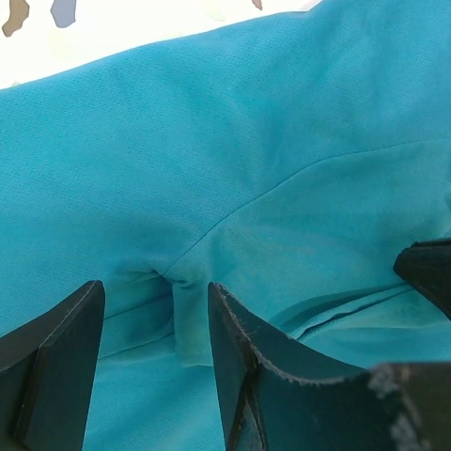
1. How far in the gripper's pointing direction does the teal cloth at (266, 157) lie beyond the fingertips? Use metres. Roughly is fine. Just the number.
0.07
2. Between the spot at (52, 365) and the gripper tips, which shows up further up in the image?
the gripper tips
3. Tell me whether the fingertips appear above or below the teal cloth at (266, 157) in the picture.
below
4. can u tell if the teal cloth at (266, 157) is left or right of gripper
right
